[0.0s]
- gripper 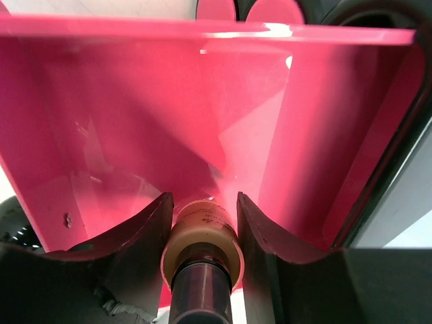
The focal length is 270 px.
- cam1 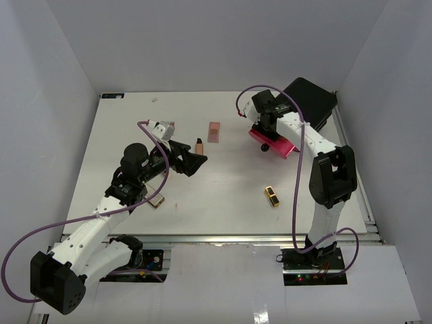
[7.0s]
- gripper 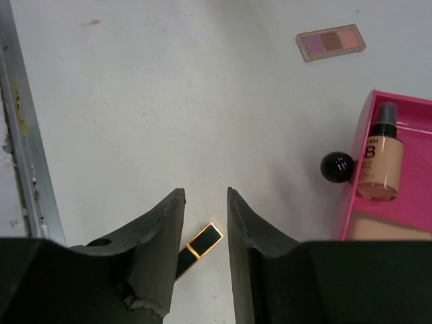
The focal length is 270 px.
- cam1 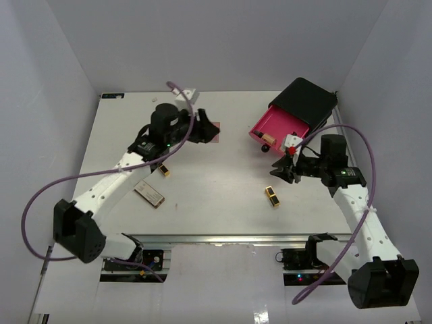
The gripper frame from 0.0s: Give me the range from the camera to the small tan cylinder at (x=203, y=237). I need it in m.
~0.106 meters
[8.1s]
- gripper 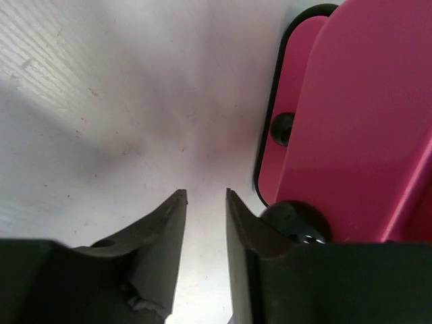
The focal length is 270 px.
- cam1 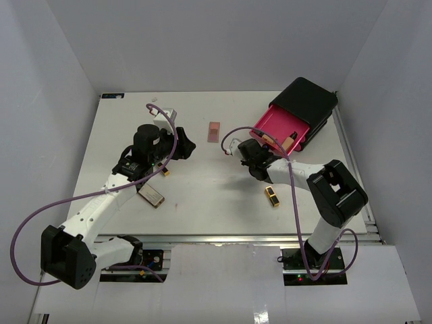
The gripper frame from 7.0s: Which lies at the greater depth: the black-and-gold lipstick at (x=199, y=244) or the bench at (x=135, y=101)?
the bench
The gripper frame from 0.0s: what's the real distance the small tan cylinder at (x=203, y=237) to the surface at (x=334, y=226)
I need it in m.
~0.100 meters
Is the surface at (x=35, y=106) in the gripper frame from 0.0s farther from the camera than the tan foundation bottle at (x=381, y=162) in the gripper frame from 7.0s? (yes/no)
no
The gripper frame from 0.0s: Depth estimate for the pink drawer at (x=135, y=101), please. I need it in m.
~0.118 meters
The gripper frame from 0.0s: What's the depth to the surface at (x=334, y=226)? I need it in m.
~0.165 meters
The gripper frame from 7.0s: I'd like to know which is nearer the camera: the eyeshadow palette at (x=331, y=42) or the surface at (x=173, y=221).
the surface at (x=173, y=221)
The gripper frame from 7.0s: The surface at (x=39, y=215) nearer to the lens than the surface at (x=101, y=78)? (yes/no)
yes
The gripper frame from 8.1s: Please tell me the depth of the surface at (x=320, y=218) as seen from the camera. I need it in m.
~0.103 meters
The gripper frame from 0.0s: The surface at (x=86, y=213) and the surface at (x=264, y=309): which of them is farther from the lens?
the surface at (x=86, y=213)
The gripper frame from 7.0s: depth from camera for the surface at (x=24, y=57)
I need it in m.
~0.371 meters
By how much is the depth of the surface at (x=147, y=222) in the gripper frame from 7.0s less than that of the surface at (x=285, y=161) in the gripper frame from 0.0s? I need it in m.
0.068 meters
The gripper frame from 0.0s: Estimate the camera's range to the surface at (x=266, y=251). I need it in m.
~0.065 meters
